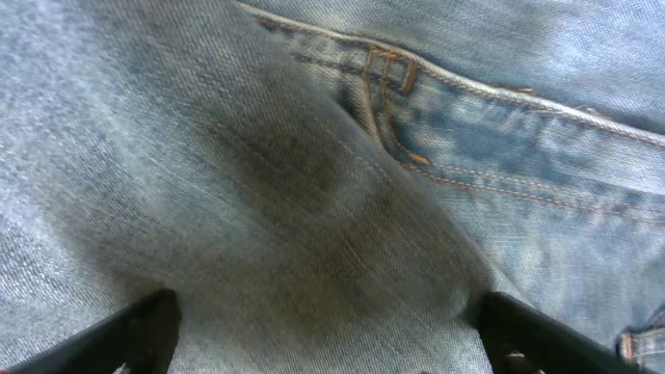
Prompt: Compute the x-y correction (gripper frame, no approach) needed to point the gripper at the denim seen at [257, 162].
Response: 1.9 cm left / 3.9 cm up

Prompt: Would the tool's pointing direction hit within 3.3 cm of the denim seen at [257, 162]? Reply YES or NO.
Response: NO

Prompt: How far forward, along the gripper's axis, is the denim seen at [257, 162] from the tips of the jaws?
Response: Roughly 1.2 cm

